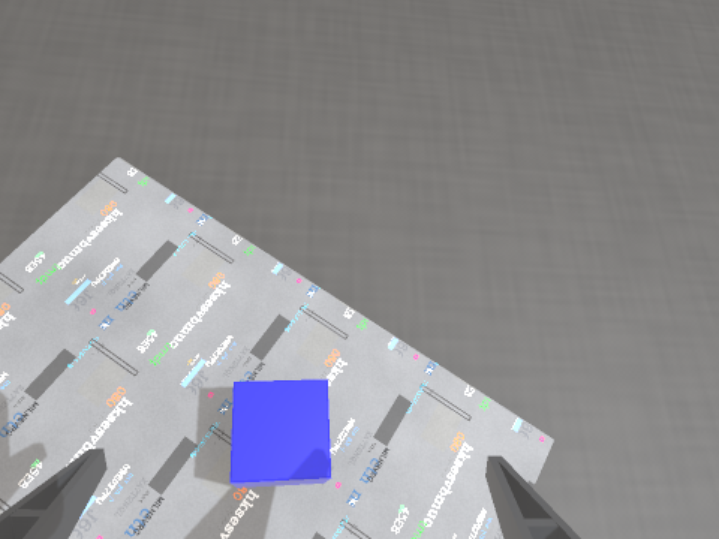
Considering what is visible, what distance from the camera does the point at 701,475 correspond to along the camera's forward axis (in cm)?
21.9

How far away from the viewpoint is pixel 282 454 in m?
0.161

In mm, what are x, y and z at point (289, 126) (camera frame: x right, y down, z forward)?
(-35, -71, 264)

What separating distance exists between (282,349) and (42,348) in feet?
0.287

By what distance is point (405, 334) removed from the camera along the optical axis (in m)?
0.227

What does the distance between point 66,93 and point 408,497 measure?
9.41 inches

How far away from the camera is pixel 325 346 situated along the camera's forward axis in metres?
0.208

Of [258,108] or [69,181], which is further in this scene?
[258,108]

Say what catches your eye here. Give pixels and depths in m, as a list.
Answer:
- cube (280,433): 0.164 m
- book (153,391): 0.192 m

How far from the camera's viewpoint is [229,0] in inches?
11.62

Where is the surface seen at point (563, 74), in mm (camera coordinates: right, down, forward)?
(116, -111, 305)

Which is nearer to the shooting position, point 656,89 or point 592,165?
point 592,165

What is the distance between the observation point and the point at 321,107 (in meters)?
0.272

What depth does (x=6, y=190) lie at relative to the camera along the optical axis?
22.9 cm

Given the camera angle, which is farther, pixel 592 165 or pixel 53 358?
pixel 592 165

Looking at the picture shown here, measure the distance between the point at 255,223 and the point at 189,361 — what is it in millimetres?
70

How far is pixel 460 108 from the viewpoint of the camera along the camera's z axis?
0.932 ft

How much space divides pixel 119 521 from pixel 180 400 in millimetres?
42
